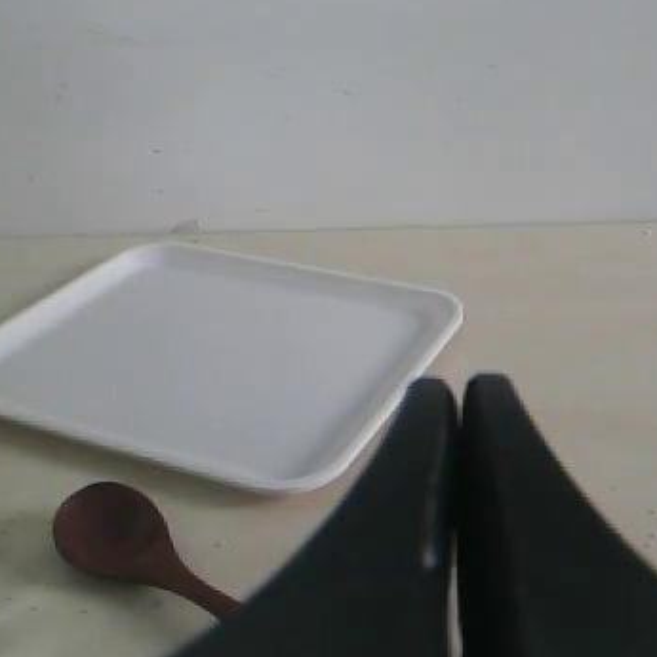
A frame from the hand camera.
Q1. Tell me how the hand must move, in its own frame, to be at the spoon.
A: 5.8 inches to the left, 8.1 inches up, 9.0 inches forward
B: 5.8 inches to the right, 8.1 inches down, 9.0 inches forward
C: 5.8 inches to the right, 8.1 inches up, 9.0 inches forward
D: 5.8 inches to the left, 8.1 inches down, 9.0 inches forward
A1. D: 5.8 inches to the left, 8.1 inches down, 9.0 inches forward

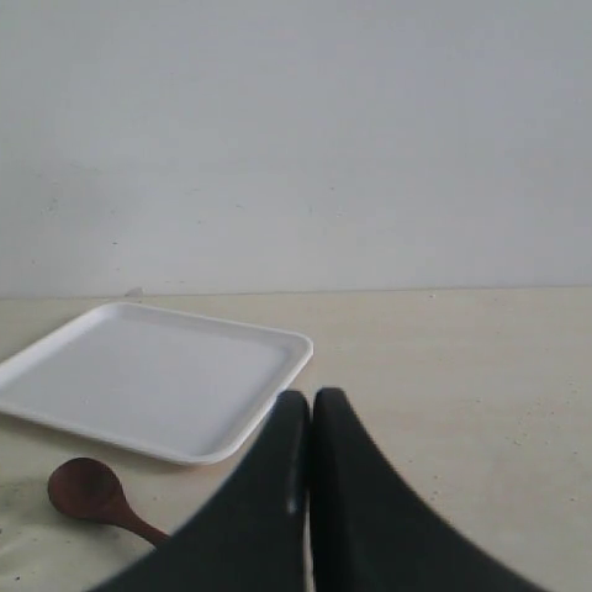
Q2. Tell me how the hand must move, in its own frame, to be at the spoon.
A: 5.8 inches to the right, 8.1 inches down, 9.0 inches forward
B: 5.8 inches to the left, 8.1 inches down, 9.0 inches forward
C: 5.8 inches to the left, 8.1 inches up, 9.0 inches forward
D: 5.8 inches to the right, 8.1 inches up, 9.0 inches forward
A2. B: 5.8 inches to the left, 8.1 inches down, 9.0 inches forward

